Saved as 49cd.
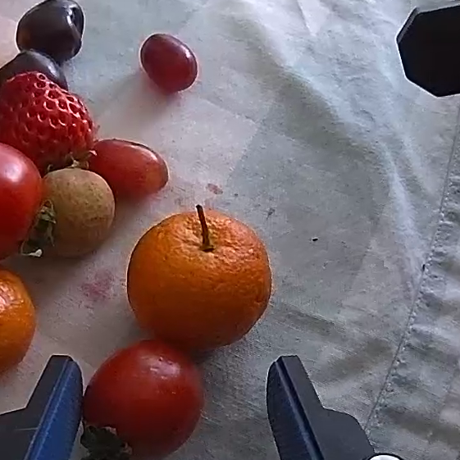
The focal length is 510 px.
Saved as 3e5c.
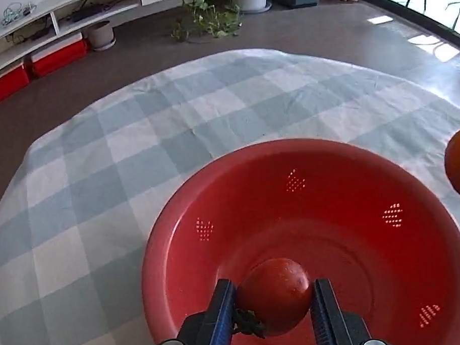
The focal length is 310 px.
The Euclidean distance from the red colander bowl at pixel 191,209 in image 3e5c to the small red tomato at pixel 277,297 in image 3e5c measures 0.117 m.
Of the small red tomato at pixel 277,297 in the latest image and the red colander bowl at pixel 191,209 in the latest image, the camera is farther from the red colander bowl.
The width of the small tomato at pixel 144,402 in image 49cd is 0.028 m.
